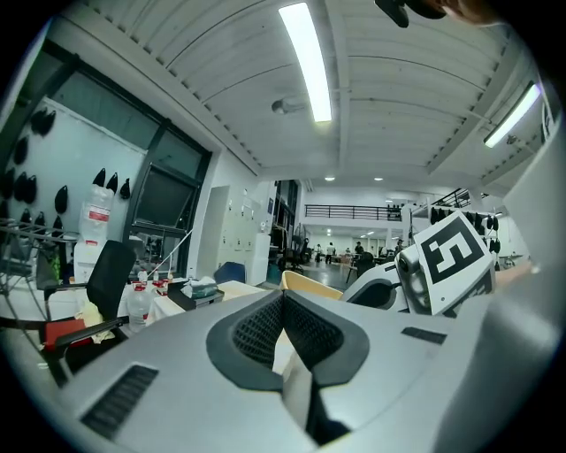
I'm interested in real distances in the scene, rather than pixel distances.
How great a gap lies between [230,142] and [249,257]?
2614mm

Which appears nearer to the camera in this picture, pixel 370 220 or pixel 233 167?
pixel 233 167

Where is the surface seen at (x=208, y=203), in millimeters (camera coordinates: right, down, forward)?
(-1389, -400, 2239)

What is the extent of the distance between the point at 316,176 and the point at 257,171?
1753mm

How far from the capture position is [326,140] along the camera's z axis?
248.1cm

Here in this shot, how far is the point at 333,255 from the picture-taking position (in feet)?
20.772

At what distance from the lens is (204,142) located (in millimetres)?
2284

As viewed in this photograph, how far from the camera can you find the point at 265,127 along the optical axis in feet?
7.661

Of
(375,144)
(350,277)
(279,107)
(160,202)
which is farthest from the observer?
(350,277)

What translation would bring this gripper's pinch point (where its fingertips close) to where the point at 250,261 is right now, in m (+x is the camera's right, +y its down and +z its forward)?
(-0.737, 0.728, 2.702)

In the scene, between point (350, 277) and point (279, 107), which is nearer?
point (279, 107)

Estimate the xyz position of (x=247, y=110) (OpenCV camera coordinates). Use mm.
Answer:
(-660, -2070, 1903)

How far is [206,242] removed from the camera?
2070 millimetres

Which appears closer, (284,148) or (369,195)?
(284,148)

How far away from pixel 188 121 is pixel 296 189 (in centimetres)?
513.3

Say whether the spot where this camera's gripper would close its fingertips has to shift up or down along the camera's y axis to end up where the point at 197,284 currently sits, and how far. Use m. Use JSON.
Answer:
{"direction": "down", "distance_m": 0.307}

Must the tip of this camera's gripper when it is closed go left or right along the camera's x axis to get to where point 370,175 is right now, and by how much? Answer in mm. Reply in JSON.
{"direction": "right", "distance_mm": 2426}

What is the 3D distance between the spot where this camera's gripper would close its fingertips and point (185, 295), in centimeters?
90.3

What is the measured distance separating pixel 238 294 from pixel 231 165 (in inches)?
112.38

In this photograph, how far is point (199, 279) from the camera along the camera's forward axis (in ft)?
6.589

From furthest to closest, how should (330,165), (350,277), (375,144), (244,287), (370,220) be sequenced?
(370,220) → (350,277) → (330,165) → (375,144) → (244,287)

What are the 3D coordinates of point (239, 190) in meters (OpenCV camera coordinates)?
(-0.812, -0.636, 2.305)

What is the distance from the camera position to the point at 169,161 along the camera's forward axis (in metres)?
1.904

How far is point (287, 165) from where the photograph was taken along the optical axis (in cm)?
366.8

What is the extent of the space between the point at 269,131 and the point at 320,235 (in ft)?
18.027

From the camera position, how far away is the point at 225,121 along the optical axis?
7.096ft

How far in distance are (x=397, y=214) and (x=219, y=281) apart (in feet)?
26.434
